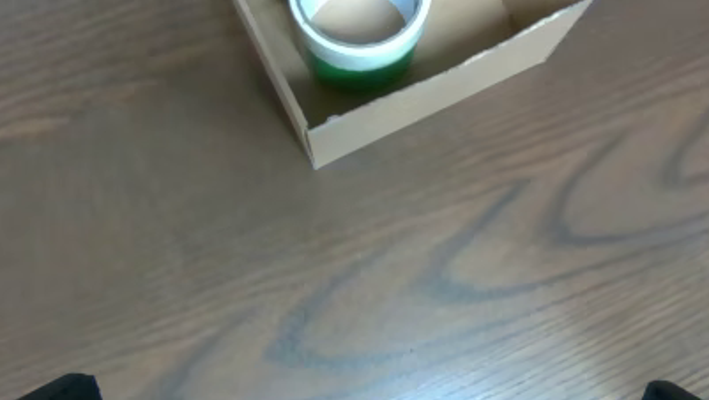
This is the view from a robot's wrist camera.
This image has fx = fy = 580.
<question>What is the distance between the camera and the spot at pixel x=418, y=174, in mm?</question>
<answer>416mm</answer>
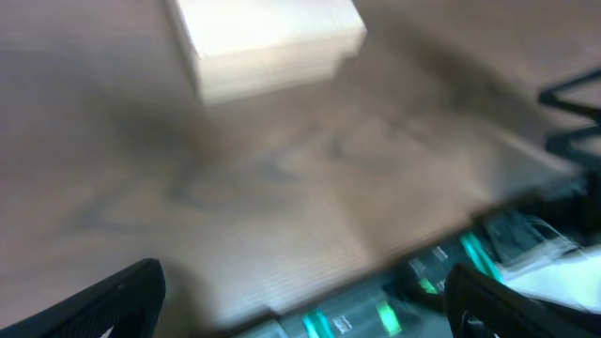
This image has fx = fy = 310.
<question>What is the distance between the camera and the spot at pixel x=187, y=117, in mm?</question>
<answer>375mm</answer>
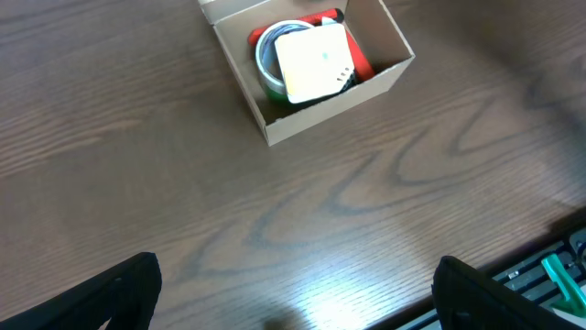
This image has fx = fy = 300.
<question>What is the distance between the camera and the spot at pixel x=472, y=13, in mm?</question>
<answer>456mm</answer>
